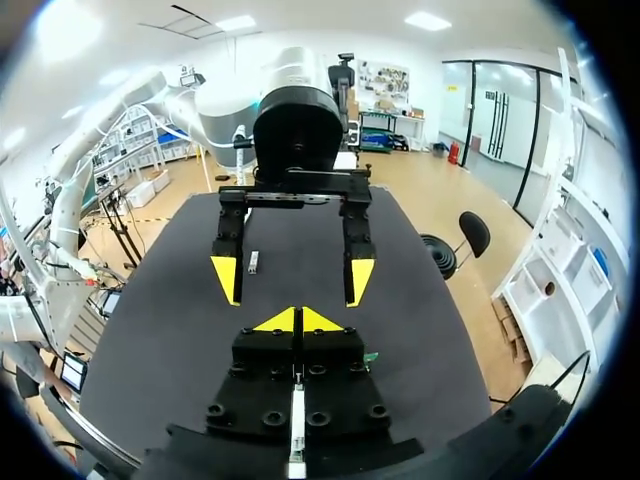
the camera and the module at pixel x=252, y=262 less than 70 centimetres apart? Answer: yes
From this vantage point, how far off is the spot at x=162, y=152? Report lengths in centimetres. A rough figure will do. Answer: Approximately 348 centimetres.
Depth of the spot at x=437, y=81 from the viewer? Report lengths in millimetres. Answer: 2861 millimetres.
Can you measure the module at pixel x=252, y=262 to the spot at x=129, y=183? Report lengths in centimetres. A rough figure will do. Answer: Around 420 centimetres, point to point.
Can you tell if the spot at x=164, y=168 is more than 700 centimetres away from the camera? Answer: no
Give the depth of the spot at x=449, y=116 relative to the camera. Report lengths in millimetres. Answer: I'd say 3146 millimetres.
